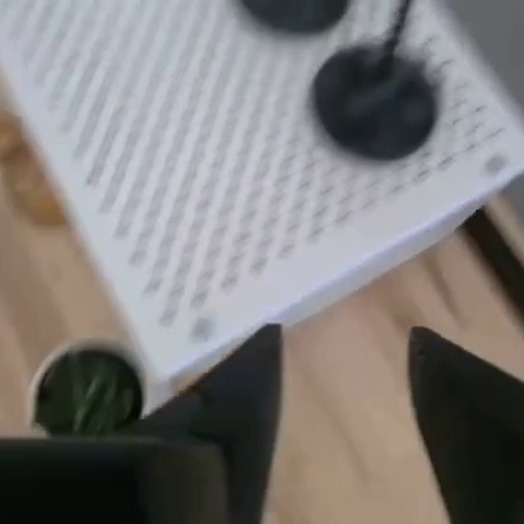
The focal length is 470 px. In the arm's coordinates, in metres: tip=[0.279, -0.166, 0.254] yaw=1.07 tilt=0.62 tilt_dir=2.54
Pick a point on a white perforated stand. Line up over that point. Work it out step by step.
White perforated stand: pixel (237, 220)
Spot straight below the gripper: (292, 375)
Gap right in the picture ~ -0.034 m
Gap up in the picture ~ 0.068 m
Picture right, in the arm's axes = (cos(yaw), sin(yaw)) = (cos(1.07), sin(1.07)) = (0.480, 0.877)
Picture up, in the arm's axes = (-sin(yaw), cos(yaw)) = (-0.877, 0.480)
Move = gap right * picture right + gap up * picture up = -0.034 * (0.480, 0.877) + 0.068 * (-0.877, 0.480) = (-0.076, 0.003) m
New position = tip + move = (0.279, -0.166) + (-0.076, 0.003) = (0.203, -0.163) m
Distance to move = sqrt((-0.076)**2 + 0.003**2) = 0.076 m
Lined up already (within 0.02 m)? 0.076 >= 0.02, so no
